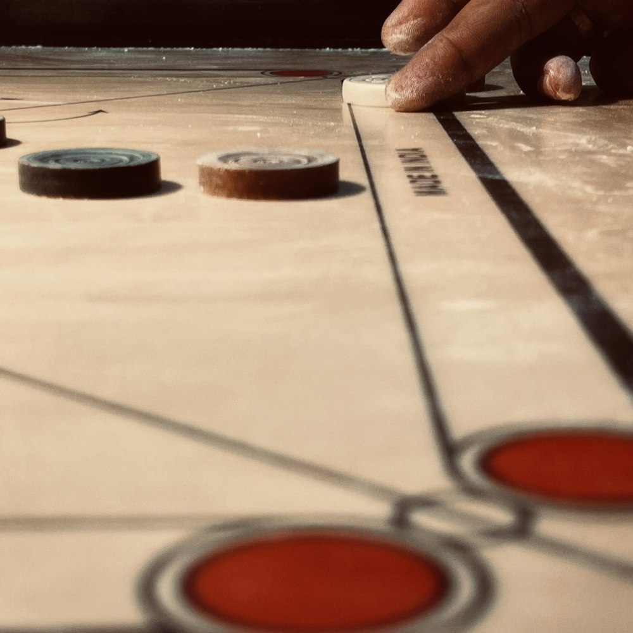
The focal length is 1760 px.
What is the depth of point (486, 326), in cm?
31.0
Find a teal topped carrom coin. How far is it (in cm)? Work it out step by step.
Location: (90, 173)
Endpoints: (19, 173), (159, 173)
Size in the image = 159 - 19 = 140 px
Physical size ≈ 3.1 cm
Distance from the camera = focal length * physical size / size in the image = 1760 * 3.1 / 140 = 39.0 cm
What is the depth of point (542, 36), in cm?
53.5
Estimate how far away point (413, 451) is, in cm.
27.1
